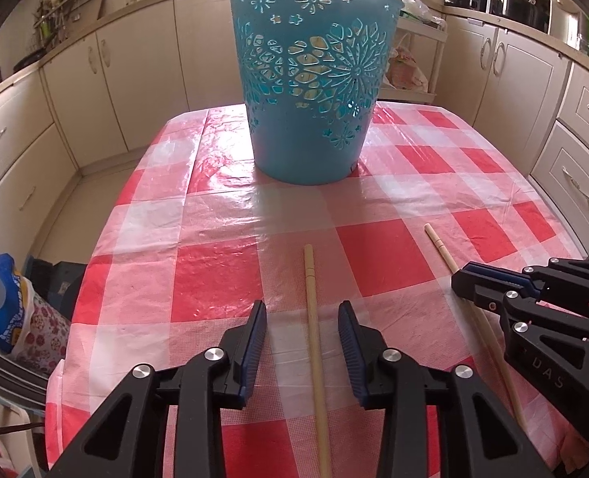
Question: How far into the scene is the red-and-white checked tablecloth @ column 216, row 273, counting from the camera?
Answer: Approximately 14.5 cm

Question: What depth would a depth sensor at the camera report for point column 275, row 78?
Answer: Approximately 13.2 cm

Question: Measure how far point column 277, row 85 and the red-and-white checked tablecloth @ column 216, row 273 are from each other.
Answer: Approximately 12.5 cm

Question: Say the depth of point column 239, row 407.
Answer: Approximately 6.5 cm

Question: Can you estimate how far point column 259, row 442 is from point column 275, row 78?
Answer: Approximately 20.0 cm

